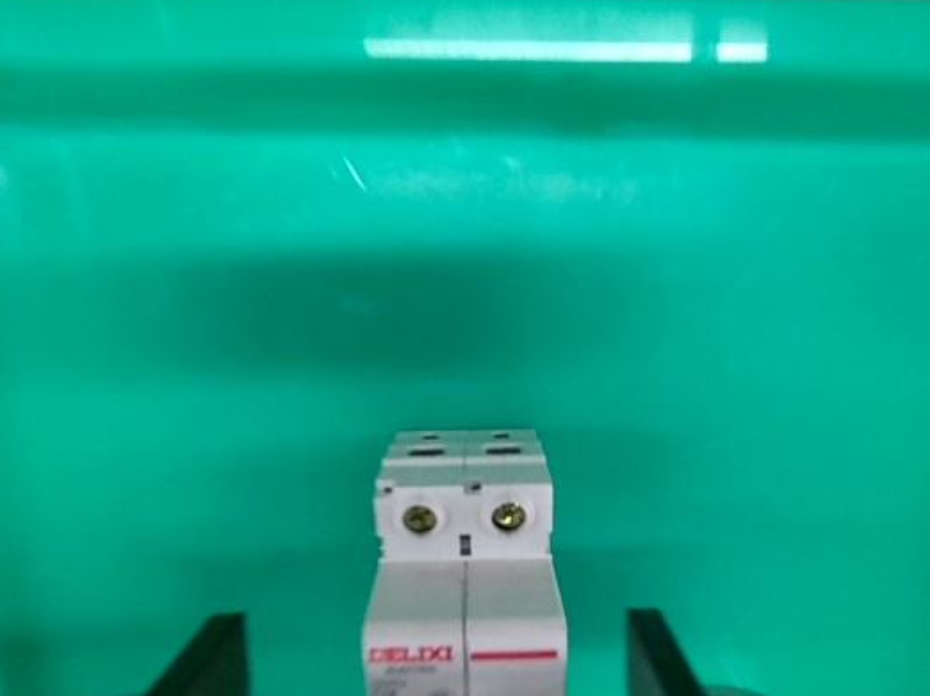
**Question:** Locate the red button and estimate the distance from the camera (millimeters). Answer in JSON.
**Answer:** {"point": null, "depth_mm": null}

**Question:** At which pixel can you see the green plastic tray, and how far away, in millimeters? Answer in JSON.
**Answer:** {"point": [763, 303], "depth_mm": 169}

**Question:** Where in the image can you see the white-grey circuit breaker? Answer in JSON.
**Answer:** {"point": [465, 632]}

